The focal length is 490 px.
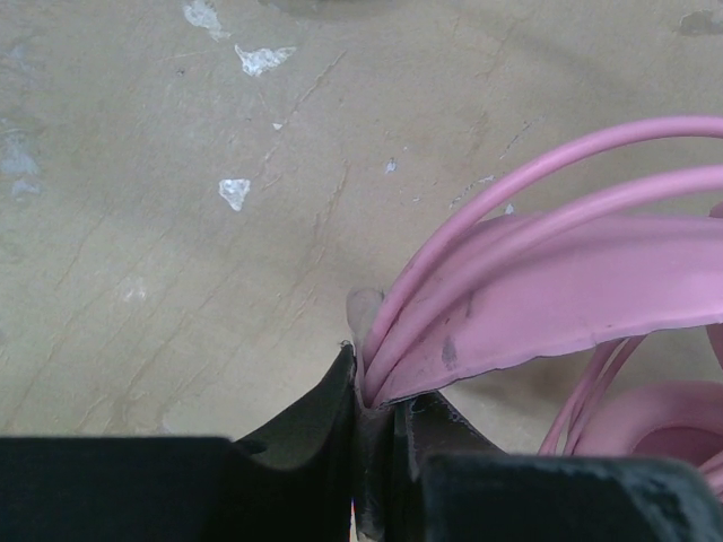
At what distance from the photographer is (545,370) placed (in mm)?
281

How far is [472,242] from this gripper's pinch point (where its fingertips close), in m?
0.057

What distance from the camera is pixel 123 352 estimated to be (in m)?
0.282

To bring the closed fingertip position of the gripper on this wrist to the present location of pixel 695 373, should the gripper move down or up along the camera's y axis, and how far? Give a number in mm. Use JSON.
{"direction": "down", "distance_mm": 38}

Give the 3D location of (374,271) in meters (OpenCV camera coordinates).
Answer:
(0.008, 0.000, 0.275)

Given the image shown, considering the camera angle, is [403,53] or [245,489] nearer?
[245,489]

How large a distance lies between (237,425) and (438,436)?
0.231 metres

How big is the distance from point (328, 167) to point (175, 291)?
0.354ft

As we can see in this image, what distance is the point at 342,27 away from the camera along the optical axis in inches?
10.20

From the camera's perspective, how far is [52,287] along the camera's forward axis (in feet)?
0.912

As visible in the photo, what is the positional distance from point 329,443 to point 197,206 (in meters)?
0.220

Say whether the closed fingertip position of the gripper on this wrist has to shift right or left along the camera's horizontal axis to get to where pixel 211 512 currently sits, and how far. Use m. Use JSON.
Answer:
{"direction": "left", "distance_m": 0.018}

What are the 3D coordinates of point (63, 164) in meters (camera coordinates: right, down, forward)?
(-0.154, -0.056, 0.270)

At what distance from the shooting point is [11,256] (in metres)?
0.276

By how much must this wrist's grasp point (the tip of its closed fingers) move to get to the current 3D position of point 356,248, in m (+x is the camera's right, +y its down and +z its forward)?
(-0.010, -0.039, 0.125)

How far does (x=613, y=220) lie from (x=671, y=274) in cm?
1.7

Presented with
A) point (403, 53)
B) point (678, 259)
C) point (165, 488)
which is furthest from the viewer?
point (403, 53)

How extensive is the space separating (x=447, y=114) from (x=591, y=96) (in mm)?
83

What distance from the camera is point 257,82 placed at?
26.3cm

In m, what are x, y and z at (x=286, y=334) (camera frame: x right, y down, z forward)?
(-0.041, 0.036, 0.280)

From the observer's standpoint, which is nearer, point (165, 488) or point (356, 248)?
point (165, 488)

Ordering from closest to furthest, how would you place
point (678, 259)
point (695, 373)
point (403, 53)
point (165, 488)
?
1. point (165, 488)
2. point (678, 259)
3. point (403, 53)
4. point (695, 373)

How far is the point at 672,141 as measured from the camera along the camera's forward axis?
26.9cm

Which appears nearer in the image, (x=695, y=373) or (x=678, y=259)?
(x=678, y=259)

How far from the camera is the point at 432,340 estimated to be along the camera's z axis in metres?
0.101

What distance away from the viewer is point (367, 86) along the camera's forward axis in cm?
26.3

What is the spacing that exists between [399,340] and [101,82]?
24.1 cm
